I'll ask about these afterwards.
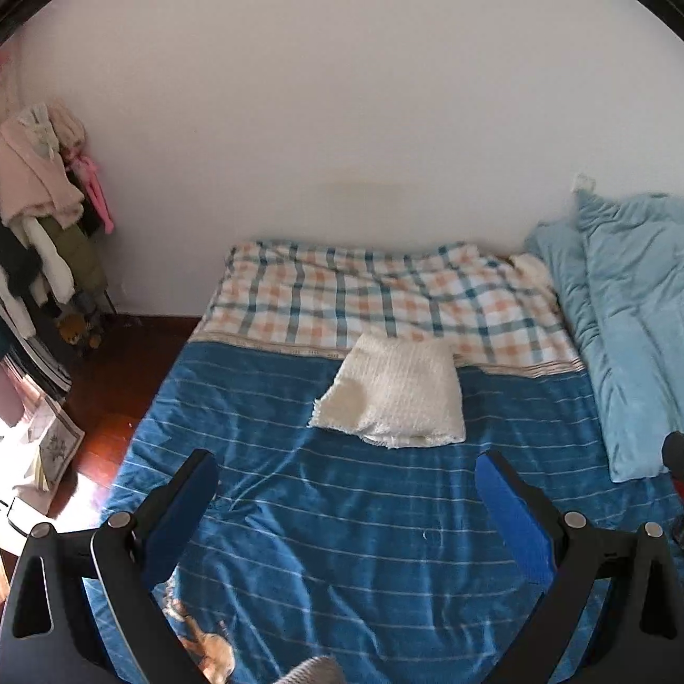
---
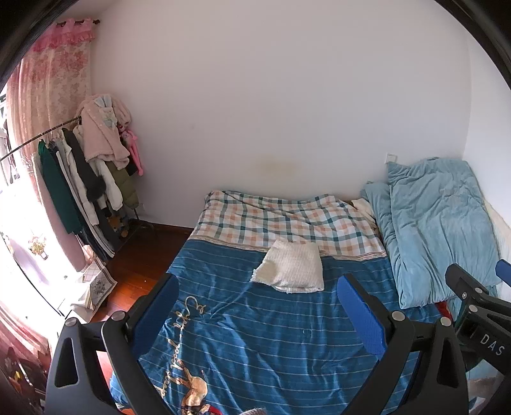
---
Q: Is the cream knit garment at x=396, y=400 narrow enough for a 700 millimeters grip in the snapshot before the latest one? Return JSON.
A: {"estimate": true}
